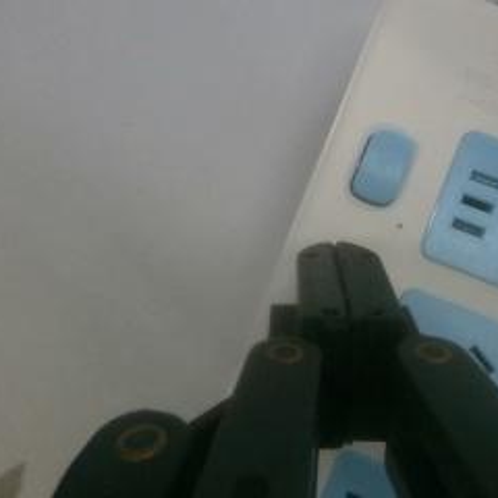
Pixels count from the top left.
- Give an estimate of the overall length of the rounded light-blue switch @ (386, 154). (in m) Format: JSON
- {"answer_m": 0.019}
- Can you estimate how wide the rounded light-blue switch @ (386, 154) actually is? (in m) Format: JSON
- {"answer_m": 0.012}
- How far is the rounded light-blue switch @ (386, 154) located from the white power strip @ (463, 181)? (in m) Format: JSON
- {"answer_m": 0.020}
